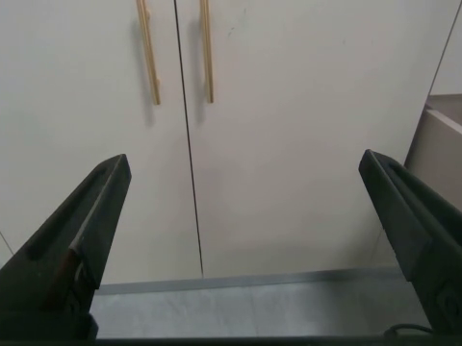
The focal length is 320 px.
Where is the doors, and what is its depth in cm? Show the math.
Pixel: (301, 115)
Opposite edges: (191, 138), (411, 138)
Size in pixels = 411 - 191 = 220 px
Real size ≈ 39.4 cm
Depth = focal length * real size / size in pixels = 320 * 39.4 / 220 = 57.3 cm
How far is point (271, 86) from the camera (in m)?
0.489
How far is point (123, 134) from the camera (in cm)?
51.5
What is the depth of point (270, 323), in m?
0.751
